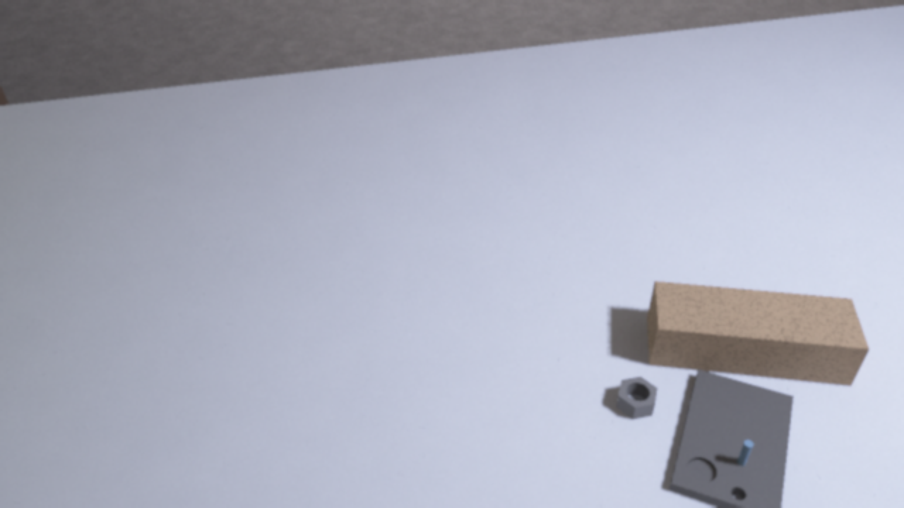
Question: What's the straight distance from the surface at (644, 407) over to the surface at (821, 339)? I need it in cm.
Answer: 16.9

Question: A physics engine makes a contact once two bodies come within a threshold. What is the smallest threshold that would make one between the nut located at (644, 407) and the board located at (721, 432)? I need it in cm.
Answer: 2.8

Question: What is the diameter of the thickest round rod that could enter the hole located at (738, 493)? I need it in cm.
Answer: 1.2

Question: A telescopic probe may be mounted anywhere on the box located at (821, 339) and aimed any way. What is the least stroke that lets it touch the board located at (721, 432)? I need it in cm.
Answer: 0.6

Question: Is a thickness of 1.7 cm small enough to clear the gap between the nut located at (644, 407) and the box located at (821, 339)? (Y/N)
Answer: Y.

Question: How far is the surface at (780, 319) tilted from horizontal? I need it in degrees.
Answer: 0

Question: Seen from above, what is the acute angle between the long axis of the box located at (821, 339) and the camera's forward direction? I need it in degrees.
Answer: 80

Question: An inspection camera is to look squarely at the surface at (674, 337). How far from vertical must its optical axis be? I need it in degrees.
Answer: 89

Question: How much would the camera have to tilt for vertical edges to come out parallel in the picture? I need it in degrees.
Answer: 41

